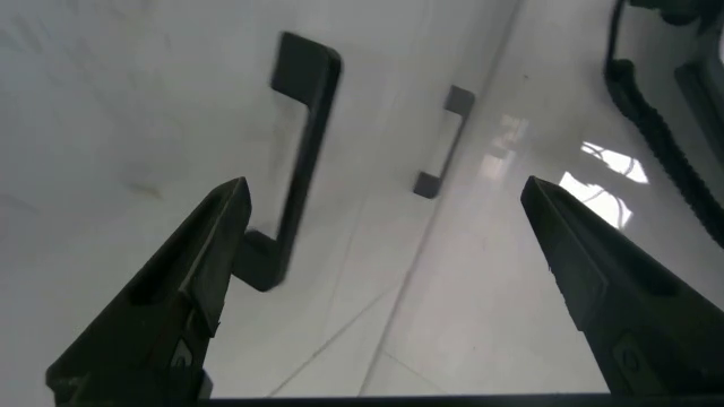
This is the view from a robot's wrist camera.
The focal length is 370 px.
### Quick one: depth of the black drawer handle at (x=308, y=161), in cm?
Roughly 15.9 cm.

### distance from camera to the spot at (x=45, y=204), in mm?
Roughly 85 mm.

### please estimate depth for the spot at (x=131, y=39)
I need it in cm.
Roughly 8.6 cm.

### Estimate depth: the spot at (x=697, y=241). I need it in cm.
Roughly 42.9 cm.

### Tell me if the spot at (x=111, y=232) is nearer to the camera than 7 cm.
Nope.

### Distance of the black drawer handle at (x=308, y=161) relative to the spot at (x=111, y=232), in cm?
Roughly 7.8 cm.

